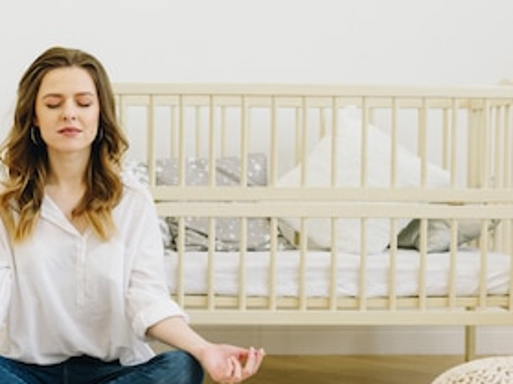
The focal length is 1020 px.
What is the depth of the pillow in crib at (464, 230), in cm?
257.4
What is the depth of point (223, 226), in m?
2.717
